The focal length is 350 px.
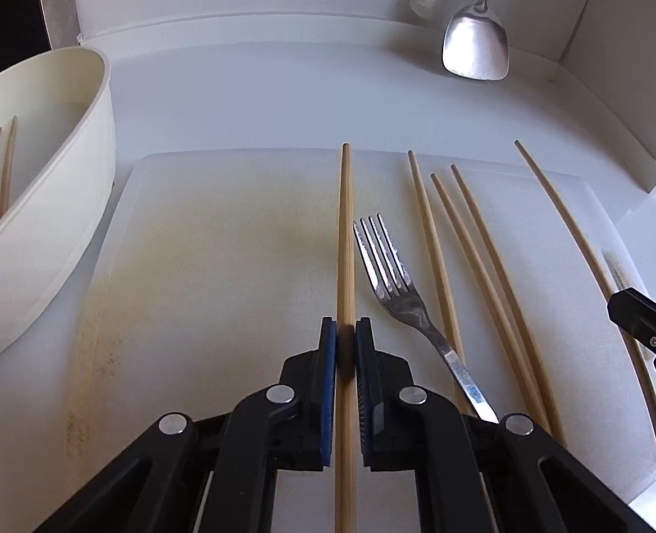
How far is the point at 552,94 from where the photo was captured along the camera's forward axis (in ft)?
1.298

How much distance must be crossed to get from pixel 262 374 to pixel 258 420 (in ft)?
0.265

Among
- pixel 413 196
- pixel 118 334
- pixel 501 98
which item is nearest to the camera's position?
pixel 118 334

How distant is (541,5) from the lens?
0.328 meters

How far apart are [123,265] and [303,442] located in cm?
15.3

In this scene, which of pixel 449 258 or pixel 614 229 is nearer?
pixel 449 258

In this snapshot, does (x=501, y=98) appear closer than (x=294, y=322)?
No

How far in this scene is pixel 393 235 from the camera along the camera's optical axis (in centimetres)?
19.7

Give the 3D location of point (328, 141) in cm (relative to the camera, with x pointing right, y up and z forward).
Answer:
(0.0, 9.5, 25.2)

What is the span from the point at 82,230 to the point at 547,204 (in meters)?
0.325

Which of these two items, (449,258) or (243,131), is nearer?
(449,258)

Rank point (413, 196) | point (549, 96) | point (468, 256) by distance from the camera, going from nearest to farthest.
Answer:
point (468, 256) → point (413, 196) → point (549, 96)

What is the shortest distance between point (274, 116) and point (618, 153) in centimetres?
45.8

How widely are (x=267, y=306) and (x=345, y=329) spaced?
56mm

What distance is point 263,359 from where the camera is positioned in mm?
152

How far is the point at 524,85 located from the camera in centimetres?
38.9

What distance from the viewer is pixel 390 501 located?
12.0 centimetres

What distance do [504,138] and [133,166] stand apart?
1.094 ft

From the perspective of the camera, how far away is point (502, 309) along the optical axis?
0.170 m

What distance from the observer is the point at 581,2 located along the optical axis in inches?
12.12

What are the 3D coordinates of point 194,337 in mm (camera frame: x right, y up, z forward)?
(-63, -34, 153)

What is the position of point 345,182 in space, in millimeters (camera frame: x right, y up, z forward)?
(10, 48, 193)

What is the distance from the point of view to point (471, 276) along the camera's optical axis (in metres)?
0.184
